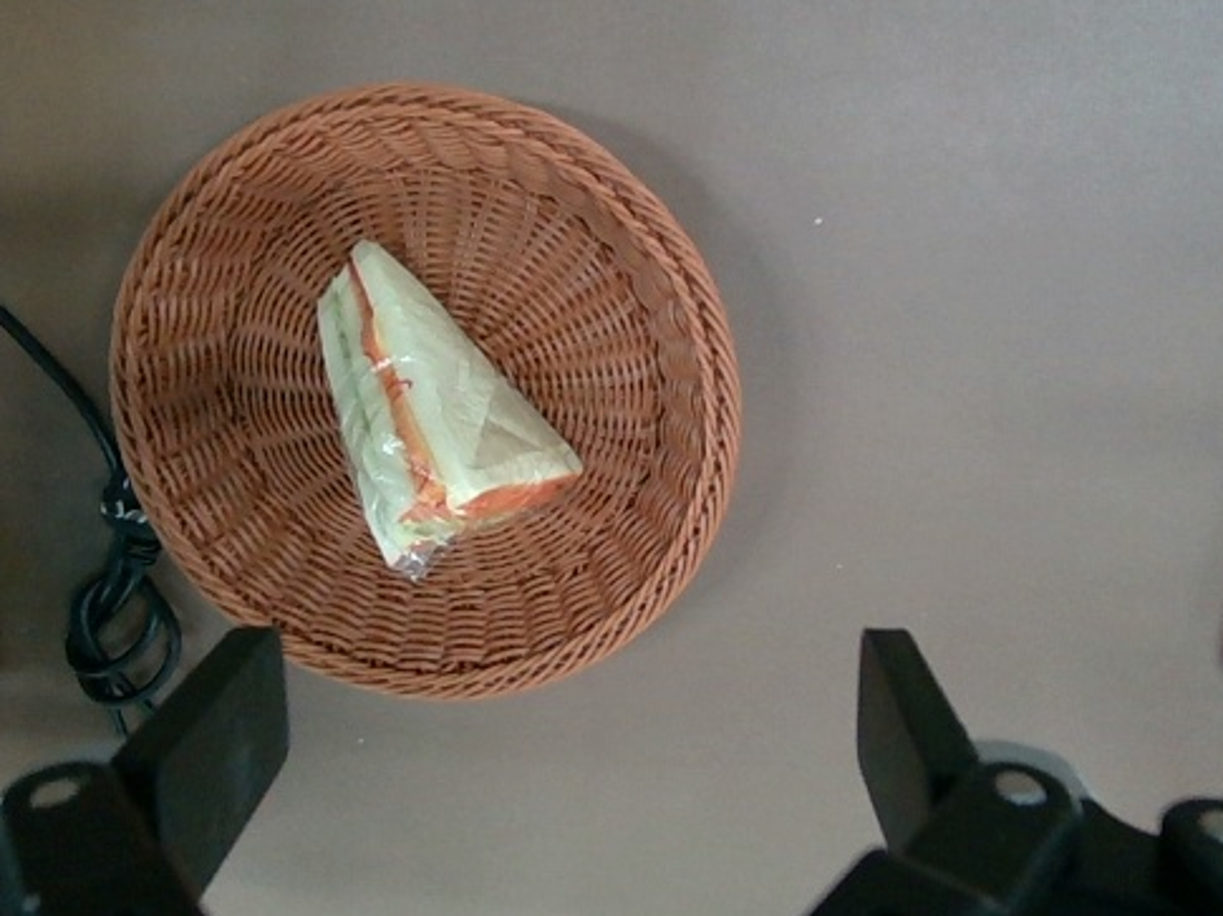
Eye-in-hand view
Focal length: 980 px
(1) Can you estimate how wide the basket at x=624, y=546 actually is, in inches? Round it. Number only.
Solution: 11
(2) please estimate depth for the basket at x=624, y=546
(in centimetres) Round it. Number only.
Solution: 48
